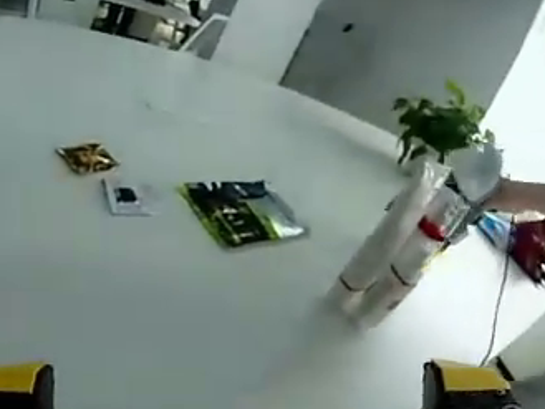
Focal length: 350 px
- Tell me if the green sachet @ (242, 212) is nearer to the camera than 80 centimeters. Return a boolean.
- True
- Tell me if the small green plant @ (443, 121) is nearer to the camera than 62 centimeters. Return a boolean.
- False
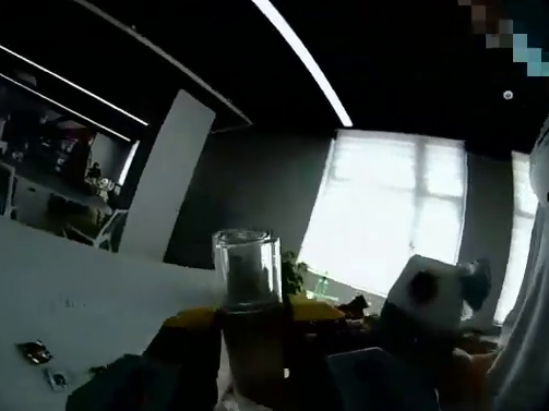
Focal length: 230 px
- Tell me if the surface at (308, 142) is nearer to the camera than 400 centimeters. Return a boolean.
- True
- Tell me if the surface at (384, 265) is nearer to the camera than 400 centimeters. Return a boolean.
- True
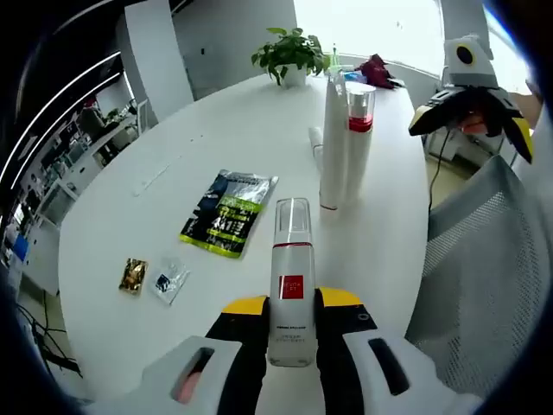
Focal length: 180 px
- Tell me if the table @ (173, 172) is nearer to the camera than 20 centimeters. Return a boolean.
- False
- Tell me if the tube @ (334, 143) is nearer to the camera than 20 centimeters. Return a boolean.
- True
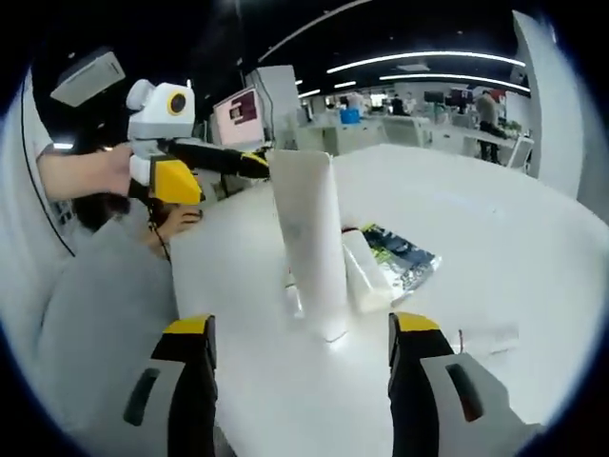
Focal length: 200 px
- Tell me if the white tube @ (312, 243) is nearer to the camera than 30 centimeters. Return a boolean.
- True
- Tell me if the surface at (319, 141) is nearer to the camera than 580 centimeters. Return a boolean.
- True
